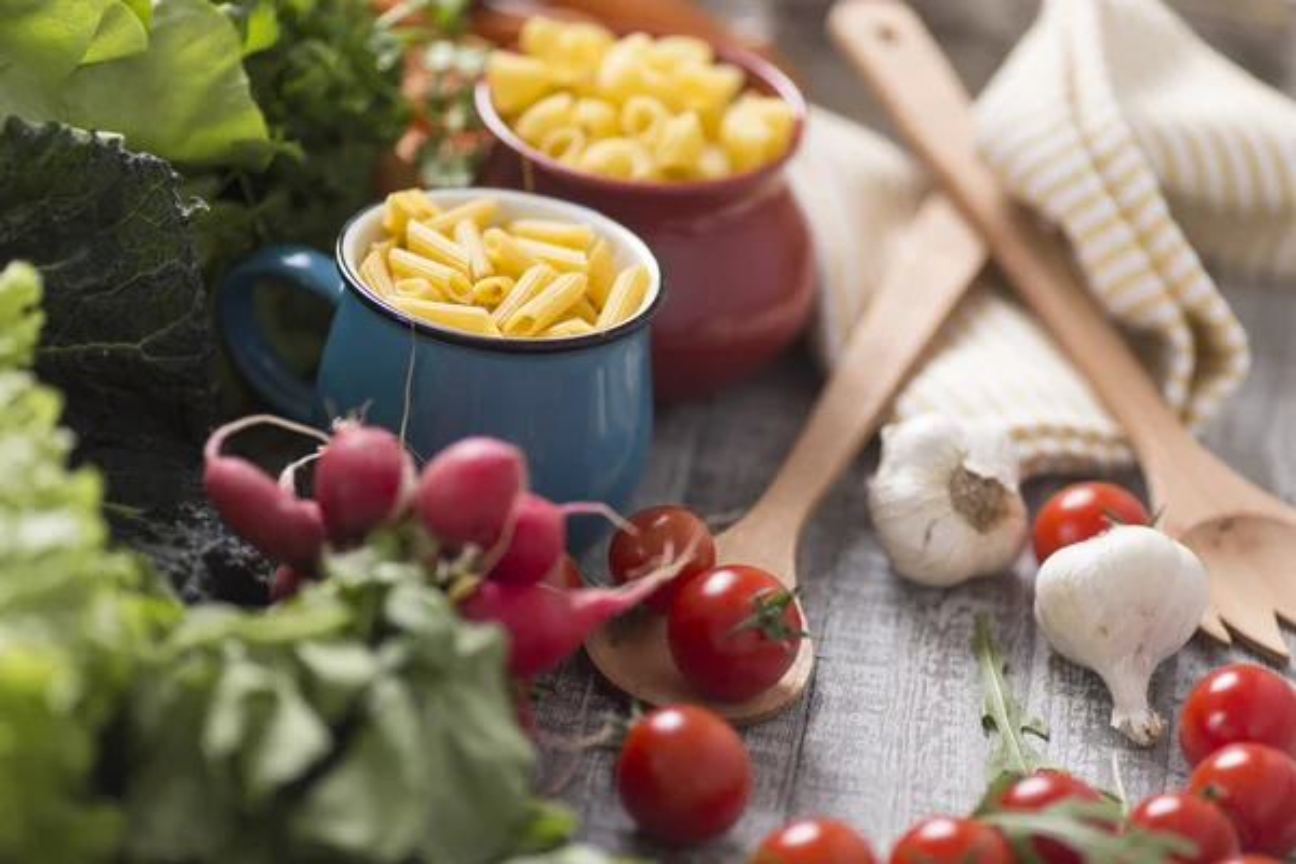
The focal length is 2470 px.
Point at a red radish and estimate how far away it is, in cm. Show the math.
Location: (554, 616)
Edge pixels: (467, 618), (685, 562)
Span in the image = √((685 − 467)² + (618 − 562)²) = 225 px
Actual span ≈ 5.2 cm
Depth = focal length × actual span / span in the image = 2470 × 5.2 / 225 = 57.1 cm
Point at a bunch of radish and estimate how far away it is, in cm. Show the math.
Location: (441, 510)
Edge pixels: (204, 454), (644, 597)
Span in the image = √((644 − 204)² + (597 − 454)²) = 463 px
Actual span ≈ 10.6 cm
Depth = focal length × actual span / span in the image = 2470 × 10.6 / 463 = 56.5 cm
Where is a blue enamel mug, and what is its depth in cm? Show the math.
Location: (463, 370)
Edge pixels: (217, 297), (649, 417)
Span in the image = √((649 − 217)² + (417 − 297)²) = 448 px
Actual span ≈ 11.5 cm
Depth = focal length × actual span / span in the image = 2470 × 11.5 / 448 = 63.4 cm
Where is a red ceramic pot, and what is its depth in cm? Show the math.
Location: (696, 247)
Edge pixels: (480, 83), (795, 333)
Span in the image = √((795 − 480)² + (333 − 83)²) = 402 px
Actual span ≈ 11.6 cm
Depth = focal length × actual span / span in the image = 2470 × 11.6 / 402 = 71.3 cm
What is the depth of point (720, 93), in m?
0.714
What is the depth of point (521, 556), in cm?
57.3
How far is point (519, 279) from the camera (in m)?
0.644
